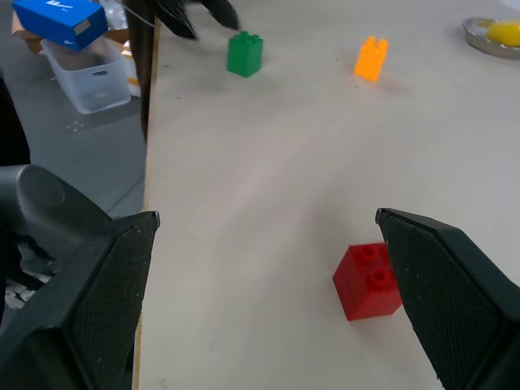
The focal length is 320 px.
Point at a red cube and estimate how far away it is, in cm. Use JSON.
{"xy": [370, 279], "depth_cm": 17.1}
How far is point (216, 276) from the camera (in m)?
0.21
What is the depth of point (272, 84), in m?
0.38
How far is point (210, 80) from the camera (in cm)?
37.2
